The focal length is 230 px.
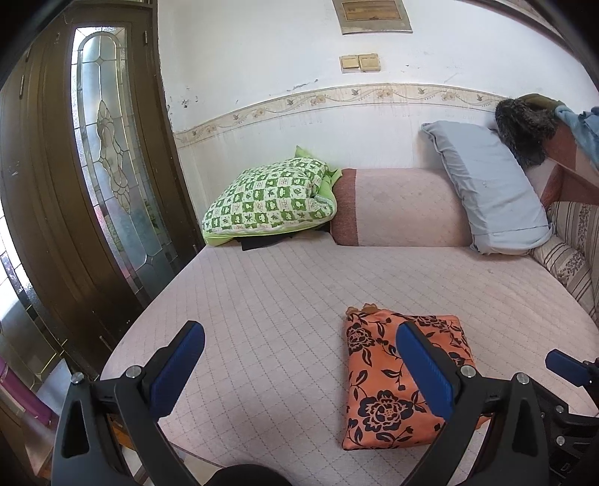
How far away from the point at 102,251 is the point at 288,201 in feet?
2.73

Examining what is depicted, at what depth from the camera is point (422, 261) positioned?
64.6 centimetres

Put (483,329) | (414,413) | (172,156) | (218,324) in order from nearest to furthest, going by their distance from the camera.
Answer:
(414,413), (483,329), (218,324), (172,156)

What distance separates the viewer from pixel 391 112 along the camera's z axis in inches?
31.84

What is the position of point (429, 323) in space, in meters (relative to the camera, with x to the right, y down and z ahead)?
(0.254, 0.130, 0.383)

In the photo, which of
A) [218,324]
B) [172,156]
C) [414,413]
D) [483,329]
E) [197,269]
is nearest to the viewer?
[414,413]

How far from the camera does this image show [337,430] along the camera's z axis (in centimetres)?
28.1

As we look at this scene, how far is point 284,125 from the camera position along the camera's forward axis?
0.98 m

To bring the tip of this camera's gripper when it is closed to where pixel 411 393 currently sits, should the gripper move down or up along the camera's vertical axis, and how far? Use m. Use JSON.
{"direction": "down", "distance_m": 0.171}

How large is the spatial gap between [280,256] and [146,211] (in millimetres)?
775

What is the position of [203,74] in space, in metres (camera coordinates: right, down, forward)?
(-0.529, -1.016, 0.897)

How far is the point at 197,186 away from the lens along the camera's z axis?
127.5cm

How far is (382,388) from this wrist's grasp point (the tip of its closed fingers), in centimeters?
26.2

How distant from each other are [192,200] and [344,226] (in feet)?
3.19

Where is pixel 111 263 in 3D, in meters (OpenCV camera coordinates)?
(-0.836, 0.029, 0.781)

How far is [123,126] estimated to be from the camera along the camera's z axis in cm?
73.7

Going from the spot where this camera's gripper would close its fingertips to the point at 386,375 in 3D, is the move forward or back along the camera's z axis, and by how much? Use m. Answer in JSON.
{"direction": "forward", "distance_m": 0.177}

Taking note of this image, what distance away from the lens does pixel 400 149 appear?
0.88m

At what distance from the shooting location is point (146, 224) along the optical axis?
3.245 ft

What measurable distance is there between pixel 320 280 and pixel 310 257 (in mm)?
133

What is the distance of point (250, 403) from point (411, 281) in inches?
19.54

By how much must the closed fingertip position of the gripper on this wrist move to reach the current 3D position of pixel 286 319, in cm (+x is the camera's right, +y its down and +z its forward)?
(-2.8, 11.4, 40.2)

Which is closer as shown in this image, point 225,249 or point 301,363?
point 301,363

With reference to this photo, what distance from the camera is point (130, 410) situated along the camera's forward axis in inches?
1.71

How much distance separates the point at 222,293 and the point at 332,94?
941mm

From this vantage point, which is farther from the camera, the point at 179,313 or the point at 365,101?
the point at 365,101

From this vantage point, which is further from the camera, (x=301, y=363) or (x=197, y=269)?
(x=197, y=269)
